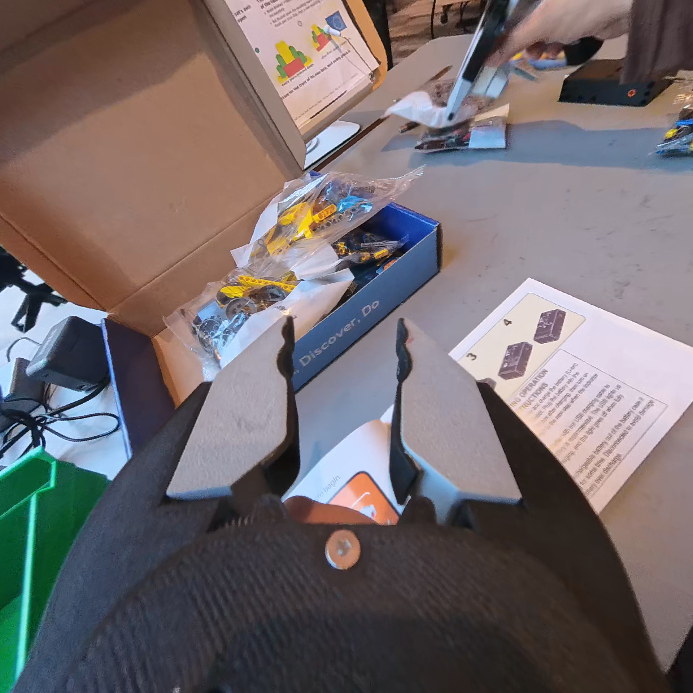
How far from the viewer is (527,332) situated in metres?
0.242

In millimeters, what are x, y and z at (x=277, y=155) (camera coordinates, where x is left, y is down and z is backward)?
(90, -248, -377)

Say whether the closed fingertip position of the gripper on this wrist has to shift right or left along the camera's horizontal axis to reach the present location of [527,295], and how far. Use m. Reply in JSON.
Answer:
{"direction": "right", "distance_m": 0.163}

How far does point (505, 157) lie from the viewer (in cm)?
38.1

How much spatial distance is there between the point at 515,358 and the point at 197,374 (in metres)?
0.319

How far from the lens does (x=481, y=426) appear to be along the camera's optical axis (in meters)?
0.077

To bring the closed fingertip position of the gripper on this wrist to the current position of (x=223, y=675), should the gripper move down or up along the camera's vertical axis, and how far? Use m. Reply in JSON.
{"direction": "down", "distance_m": 0.058}

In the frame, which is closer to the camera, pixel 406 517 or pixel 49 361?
pixel 406 517

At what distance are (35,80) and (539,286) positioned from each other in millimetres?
517

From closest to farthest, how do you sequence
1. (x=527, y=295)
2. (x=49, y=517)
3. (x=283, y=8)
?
(x=49, y=517) → (x=527, y=295) → (x=283, y=8)

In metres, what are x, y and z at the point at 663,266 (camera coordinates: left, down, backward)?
(-0.262, -0.066, -0.240)

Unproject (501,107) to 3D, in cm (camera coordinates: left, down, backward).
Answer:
(-23.6, -36.2, -44.1)

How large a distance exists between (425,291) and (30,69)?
436mm

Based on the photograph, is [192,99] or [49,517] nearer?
[49,517]

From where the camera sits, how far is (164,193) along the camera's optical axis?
0.343m

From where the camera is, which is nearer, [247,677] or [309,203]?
[247,677]

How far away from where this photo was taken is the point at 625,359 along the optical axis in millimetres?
210

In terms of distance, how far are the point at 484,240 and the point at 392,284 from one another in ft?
0.421

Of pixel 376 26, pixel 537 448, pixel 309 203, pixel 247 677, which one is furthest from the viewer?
pixel 376 26

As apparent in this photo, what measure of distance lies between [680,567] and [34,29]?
24.82 inches

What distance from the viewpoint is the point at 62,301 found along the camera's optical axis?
1893mm

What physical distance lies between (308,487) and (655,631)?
0.192 metres

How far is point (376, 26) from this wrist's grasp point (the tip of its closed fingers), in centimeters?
262.5

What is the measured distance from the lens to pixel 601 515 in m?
0.170

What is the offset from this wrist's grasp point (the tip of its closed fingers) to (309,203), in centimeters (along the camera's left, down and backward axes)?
(4.0, -14.2, -16.6)

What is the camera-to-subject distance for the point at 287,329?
121 mm

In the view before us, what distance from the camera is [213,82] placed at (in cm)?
33.2
